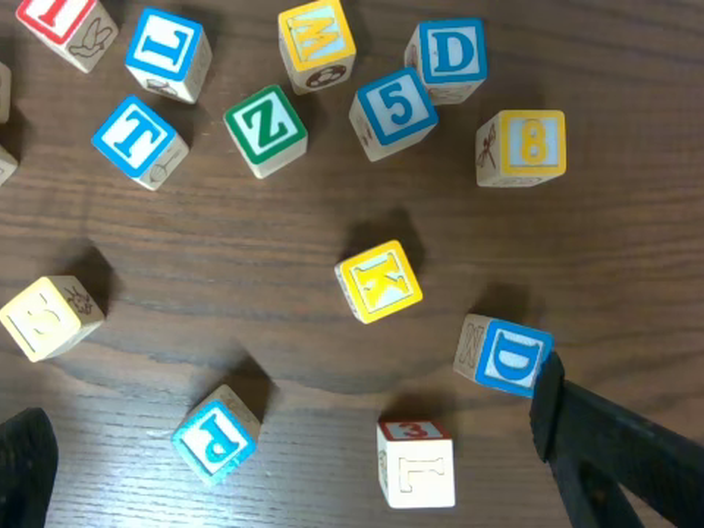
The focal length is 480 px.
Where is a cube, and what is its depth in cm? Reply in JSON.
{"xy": [393, 115], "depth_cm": 21.9}
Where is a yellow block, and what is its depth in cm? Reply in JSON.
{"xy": [373, 273], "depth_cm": 21.7}
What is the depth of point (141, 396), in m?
0.247
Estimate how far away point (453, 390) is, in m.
0.245
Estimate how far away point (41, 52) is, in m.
0.254
